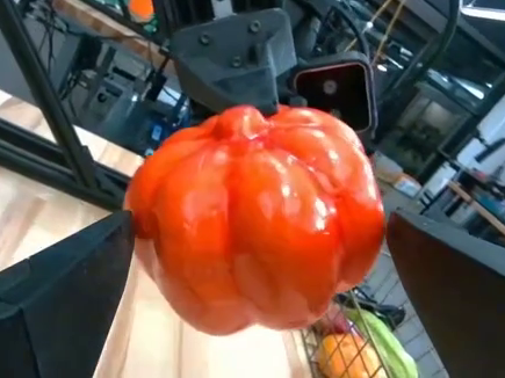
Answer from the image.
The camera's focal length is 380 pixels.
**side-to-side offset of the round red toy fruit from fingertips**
left by 0.6 centimetres

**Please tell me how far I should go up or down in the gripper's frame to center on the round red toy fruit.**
up by 1.6 centimetres

